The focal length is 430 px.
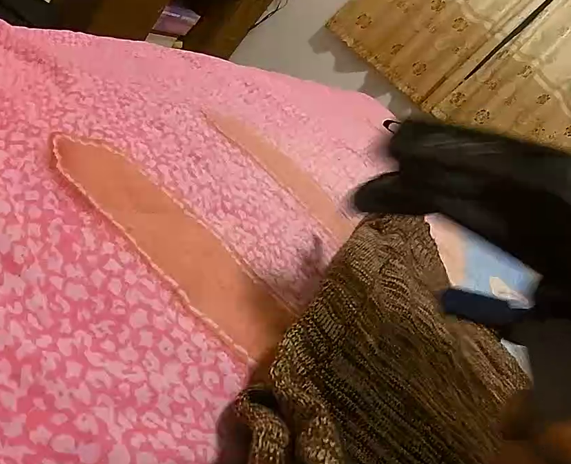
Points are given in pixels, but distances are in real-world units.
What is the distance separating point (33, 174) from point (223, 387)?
0.310ft

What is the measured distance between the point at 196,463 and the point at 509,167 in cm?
12.5

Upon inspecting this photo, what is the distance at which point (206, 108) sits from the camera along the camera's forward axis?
25.5cm

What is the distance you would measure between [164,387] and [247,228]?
0.090 m

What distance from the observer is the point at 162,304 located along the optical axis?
124 millimetres

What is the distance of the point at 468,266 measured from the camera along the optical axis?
418mm

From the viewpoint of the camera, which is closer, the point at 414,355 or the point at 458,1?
the point at 414,355

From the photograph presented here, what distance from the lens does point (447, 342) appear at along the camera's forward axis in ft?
0.641

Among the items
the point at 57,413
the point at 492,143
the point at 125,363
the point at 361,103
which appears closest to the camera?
the point at 57,413

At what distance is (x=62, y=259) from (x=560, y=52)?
7.507 feet

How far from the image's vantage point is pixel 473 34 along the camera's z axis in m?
1.775

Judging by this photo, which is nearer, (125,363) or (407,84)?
(125,363)

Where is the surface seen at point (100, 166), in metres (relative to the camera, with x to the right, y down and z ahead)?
(-0.069, -0.027, 0.150)

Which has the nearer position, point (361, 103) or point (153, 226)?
point (153, 226)

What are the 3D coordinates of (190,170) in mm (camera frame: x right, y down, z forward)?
(-42, -28, 187)

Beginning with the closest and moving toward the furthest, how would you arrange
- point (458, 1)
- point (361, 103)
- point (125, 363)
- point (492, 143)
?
1. point (125, 363)
2. point (492, 143)
3. point (361, 103)
4. point (458, 1)

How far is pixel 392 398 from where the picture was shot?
13.9 cm

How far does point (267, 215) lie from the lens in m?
0.201

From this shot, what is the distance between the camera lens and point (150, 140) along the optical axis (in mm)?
185

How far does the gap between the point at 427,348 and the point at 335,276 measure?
0.178ft

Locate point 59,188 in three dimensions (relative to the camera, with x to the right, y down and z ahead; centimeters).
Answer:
(-7.5, -1.8, 12.8)

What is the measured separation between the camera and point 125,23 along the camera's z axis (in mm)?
1359

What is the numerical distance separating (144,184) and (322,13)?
224.3 centimetres
